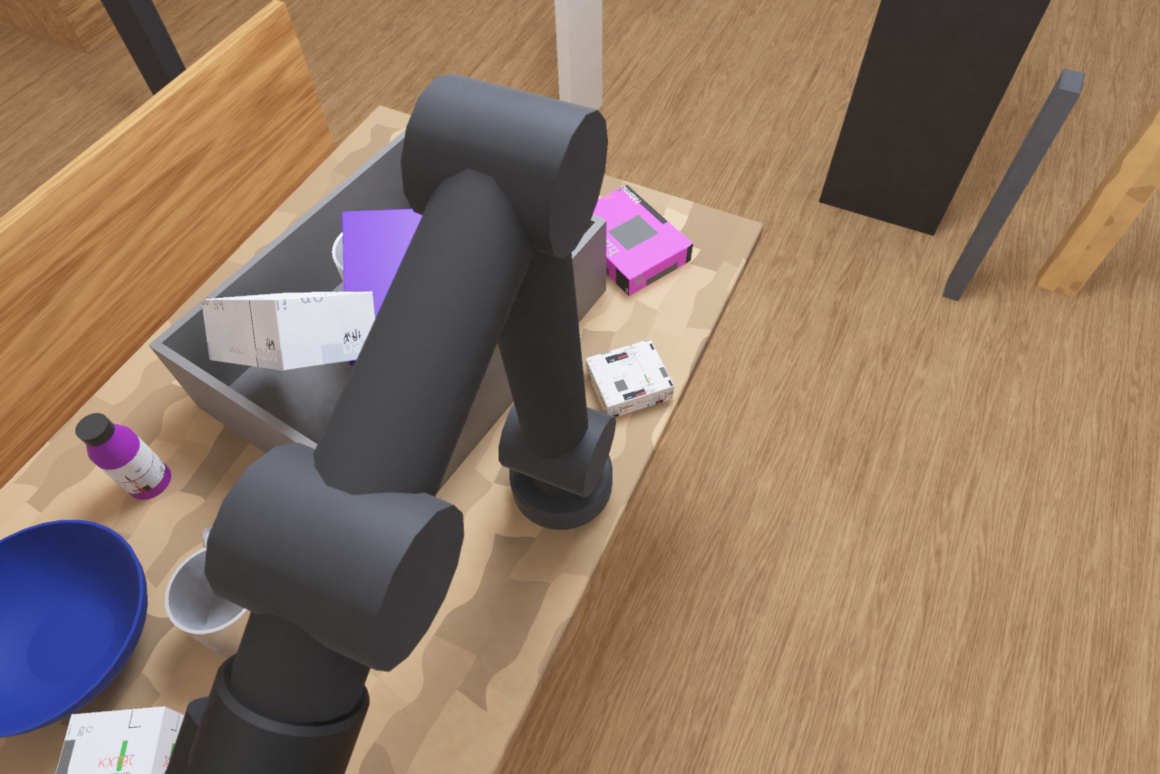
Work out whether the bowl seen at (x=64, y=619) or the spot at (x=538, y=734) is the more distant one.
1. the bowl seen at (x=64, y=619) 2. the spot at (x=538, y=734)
2. the spot at (x=538, y=734)
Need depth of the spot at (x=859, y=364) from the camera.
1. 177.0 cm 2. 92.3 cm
1. 177.0 cm
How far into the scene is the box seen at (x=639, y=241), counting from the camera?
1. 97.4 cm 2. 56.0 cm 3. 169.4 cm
1. 97.4 cm
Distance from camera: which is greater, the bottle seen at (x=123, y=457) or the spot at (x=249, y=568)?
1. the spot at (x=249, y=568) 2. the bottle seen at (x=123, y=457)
2. the bottle seen at (x=123, y=457)
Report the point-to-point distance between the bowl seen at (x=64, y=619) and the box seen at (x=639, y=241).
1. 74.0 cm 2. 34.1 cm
1. 74.0 cm
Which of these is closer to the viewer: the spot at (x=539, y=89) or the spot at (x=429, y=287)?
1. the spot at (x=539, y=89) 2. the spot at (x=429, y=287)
2. the spot at (x=429, y=287)
